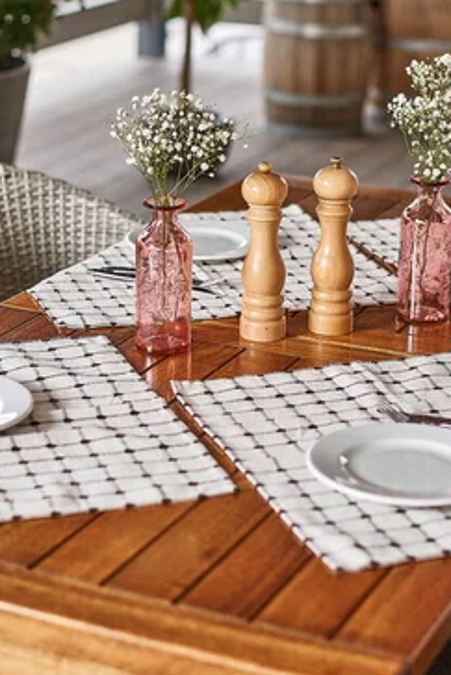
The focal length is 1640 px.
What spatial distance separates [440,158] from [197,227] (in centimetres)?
55

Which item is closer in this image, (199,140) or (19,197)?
(199,140)

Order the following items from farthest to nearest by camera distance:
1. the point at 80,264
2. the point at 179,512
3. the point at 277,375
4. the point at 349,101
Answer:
the point at 349,101 > the point at 80,264 > the point at 277,375 > the point at 179,512

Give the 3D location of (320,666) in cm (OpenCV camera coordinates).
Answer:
(8, 28, 143)

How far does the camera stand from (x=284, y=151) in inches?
235

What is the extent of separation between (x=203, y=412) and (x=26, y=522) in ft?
1.11

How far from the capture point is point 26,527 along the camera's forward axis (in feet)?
5.44

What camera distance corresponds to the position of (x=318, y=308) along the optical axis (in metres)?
2.23

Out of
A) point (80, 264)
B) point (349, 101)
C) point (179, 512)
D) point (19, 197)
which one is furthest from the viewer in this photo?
point (349, 101)

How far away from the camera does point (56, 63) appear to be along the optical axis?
7.44m

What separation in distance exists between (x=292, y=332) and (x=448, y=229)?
0.85ft

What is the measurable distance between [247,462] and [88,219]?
3.86 feet

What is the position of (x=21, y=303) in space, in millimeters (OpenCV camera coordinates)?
(-290, -49, 2323)

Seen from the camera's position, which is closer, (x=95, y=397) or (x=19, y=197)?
(x=95, y=397)

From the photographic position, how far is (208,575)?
5.16 ft

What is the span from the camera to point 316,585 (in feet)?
5.12

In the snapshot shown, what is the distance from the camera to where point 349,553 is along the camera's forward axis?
1611 mm

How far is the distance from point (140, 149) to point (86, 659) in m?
0.79

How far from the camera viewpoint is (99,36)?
26.8ft

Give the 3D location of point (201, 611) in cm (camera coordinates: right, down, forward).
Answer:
(-2, 25, 151)

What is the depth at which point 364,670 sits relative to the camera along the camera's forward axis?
143cm

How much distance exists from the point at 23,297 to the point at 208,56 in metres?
5.34

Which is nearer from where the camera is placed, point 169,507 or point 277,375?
point 169,507
